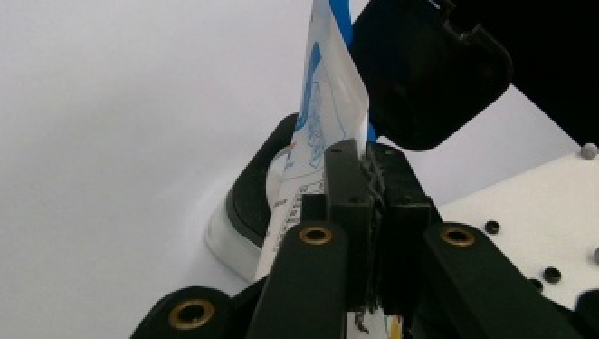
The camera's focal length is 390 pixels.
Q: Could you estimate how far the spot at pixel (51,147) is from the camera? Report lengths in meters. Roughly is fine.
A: The depth is 0.24 m.
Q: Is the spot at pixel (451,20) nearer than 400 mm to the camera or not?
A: yes
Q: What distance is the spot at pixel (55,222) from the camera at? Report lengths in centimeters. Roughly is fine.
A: I'd say 22 cm.
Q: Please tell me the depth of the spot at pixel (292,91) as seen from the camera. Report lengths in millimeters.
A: It's about 318 mm away.
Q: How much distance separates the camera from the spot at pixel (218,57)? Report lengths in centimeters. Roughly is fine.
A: 30 cm or so.
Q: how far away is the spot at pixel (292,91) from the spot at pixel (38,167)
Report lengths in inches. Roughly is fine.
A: Straight line: 7 in.
